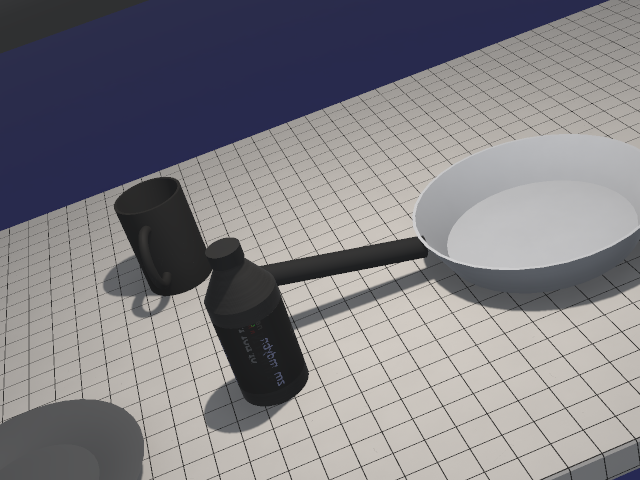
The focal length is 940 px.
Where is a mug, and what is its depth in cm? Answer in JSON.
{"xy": [163, 235], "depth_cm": 98.5}
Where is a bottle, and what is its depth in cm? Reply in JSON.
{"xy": [253, 326], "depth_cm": 78.1}
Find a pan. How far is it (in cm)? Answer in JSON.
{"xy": [514, 217], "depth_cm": 96.2}
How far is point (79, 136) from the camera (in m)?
3.647
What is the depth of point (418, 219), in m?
0.938
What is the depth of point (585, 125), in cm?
108.8
